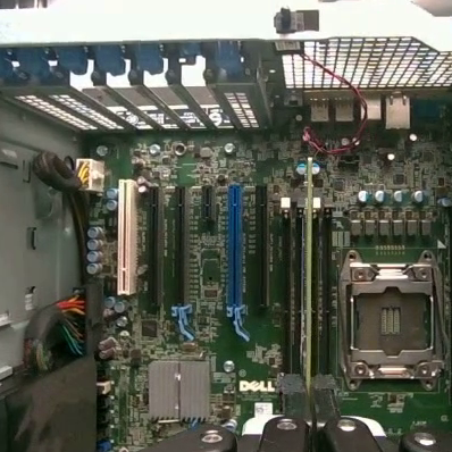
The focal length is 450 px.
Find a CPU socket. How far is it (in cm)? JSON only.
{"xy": [391, 303], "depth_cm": 33.2}
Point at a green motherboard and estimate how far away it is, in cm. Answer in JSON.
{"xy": [391, 199], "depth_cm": 33.7}
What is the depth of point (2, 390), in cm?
23.8
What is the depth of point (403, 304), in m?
0.332
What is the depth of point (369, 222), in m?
0.335
